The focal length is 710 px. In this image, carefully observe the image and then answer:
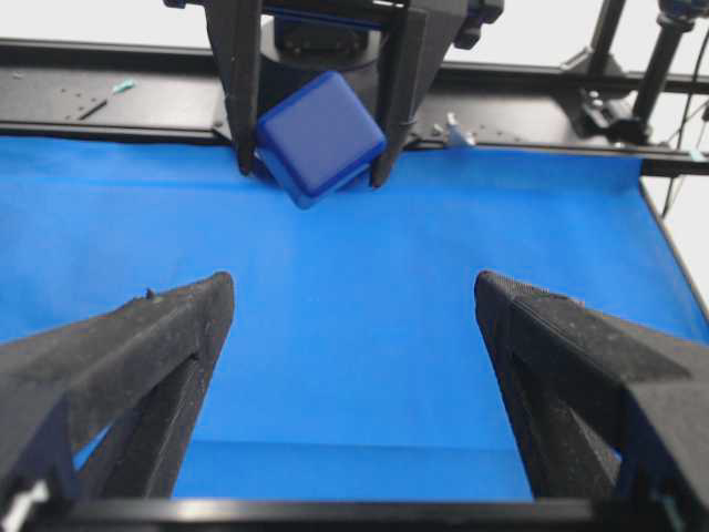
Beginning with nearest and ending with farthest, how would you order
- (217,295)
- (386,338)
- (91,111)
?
1. (217,295)
2. (386,338)
3. (91,111)

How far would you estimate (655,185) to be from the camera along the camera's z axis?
0.677m

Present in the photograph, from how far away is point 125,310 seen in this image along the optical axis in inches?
5.14

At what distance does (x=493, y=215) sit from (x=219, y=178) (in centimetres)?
24.6

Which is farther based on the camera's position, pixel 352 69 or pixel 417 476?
pixel 352 69

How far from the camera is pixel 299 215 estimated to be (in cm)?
60.6

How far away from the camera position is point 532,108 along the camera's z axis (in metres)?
0.771

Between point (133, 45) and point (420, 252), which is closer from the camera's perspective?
point (420, 252)

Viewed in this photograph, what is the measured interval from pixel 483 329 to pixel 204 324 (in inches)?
2.39

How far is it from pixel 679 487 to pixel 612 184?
2.041 ft

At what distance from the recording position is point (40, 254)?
55.3cm

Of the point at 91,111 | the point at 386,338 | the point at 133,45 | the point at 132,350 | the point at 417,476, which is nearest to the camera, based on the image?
the point at 132,350

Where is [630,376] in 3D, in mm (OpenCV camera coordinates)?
(39, 15, 94)

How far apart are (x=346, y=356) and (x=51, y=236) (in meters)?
0.264

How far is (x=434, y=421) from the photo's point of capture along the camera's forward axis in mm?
457

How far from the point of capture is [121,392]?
0.354 feet

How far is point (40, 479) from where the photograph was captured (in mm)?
89

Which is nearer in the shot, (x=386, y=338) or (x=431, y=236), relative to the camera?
(x=386, y=338)

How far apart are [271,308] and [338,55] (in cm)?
24.0

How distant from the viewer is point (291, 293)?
537 millimetres

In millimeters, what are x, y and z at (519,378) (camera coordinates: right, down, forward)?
(35, 23, 138)

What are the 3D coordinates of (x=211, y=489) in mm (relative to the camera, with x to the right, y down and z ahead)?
(-77, 133, 413)

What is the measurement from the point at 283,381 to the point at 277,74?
28.2cm
